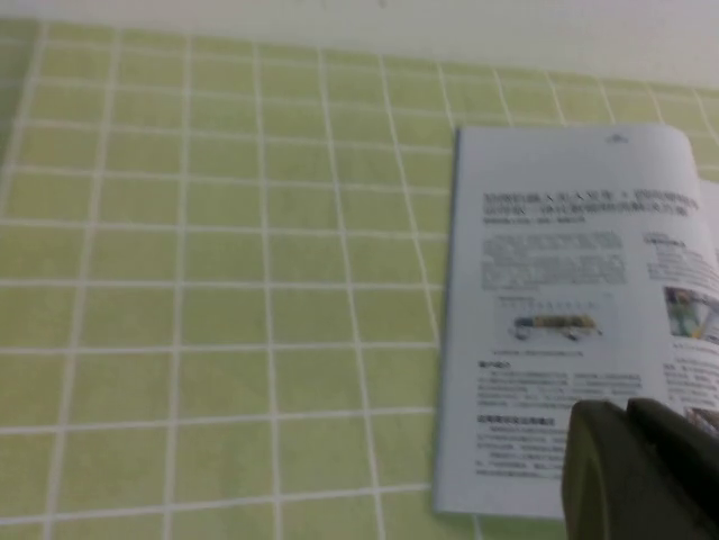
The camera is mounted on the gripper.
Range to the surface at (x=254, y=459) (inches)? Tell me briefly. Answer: Looking through the camera, the surface at (x=254, y=459) is about 13.6 inches away.
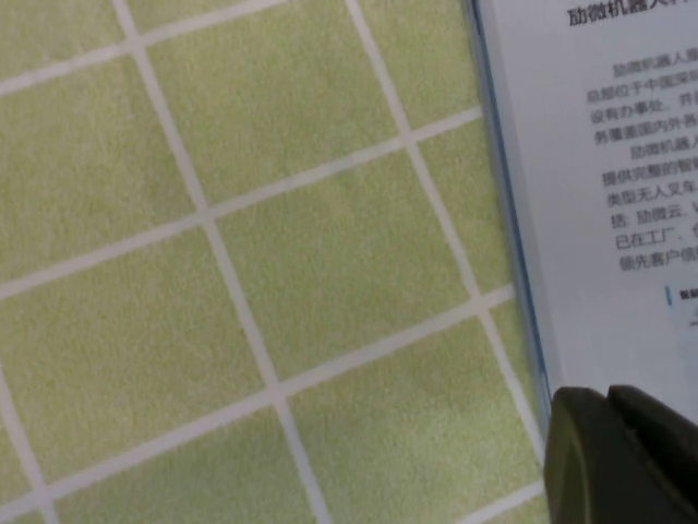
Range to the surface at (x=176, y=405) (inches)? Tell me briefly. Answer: Looking through the camera, the surface at (x=176, y=405) is about 6.4 inches away.
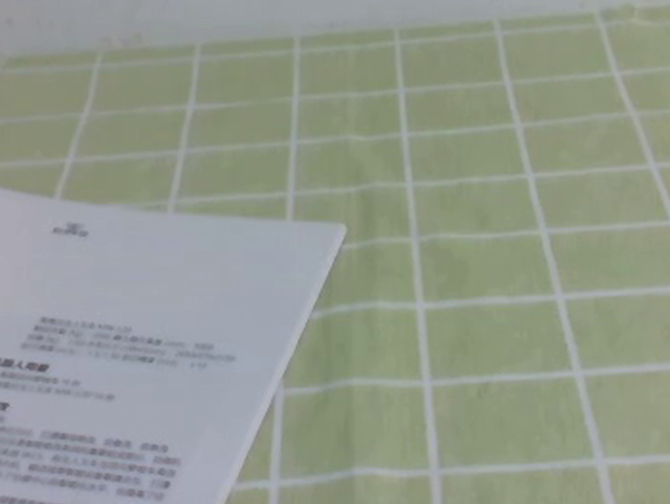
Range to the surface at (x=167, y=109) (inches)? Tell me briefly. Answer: Looking through the camera, the surface at (x=167, y=109) is about 20.8 inches away.
